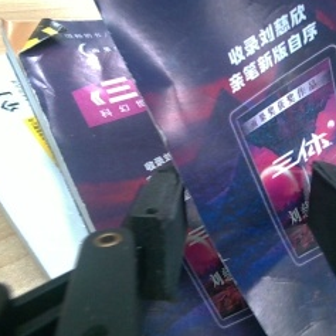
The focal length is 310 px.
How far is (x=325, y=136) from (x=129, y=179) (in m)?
0.079

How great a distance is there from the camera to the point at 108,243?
70 mm

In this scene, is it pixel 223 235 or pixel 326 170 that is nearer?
pixel 326 170

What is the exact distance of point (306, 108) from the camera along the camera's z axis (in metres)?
0.101

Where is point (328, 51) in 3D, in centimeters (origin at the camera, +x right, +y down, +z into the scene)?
(5.3, -3.9, 9.6)

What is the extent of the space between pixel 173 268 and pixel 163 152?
73 millimetres

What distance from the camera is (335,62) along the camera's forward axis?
97 mm

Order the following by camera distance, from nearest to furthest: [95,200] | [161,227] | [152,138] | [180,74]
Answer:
[161,227], [180,74], [95,200], [152,138]

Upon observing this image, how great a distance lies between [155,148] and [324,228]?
85mm

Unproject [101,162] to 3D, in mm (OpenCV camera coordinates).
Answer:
(-27, -2, 135)

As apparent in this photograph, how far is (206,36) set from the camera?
0.092 meters

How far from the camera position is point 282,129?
0.335 feet

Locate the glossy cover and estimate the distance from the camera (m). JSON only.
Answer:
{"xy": [282, 105], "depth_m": 0.100}

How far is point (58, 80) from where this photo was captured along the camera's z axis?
156 mm

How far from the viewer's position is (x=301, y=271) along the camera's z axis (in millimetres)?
111

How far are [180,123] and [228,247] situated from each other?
0.046 meters

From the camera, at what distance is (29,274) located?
13.0 centimetres
